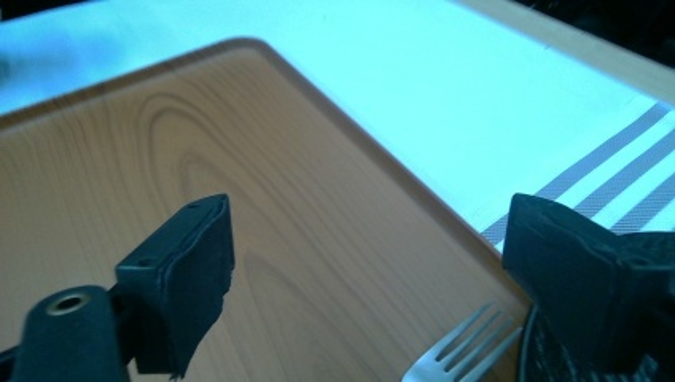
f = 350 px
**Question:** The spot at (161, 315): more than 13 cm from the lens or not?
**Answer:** Nope

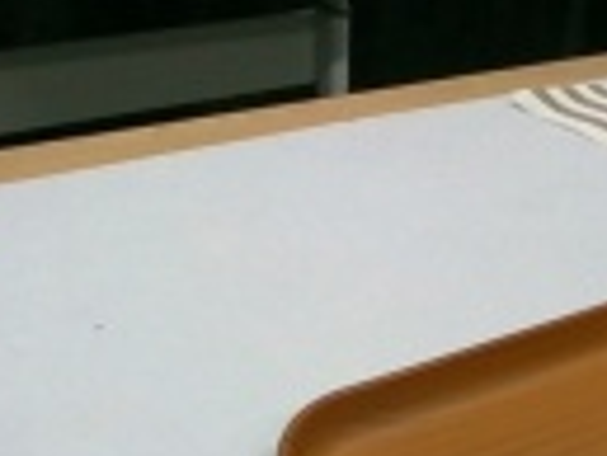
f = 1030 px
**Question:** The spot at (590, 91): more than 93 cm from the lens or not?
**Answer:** Nope

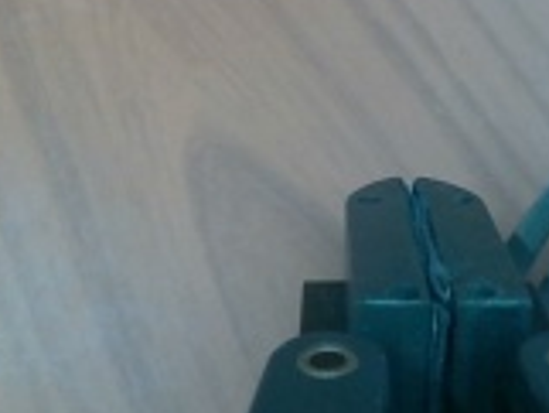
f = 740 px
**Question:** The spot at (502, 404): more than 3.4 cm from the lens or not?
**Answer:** Yep

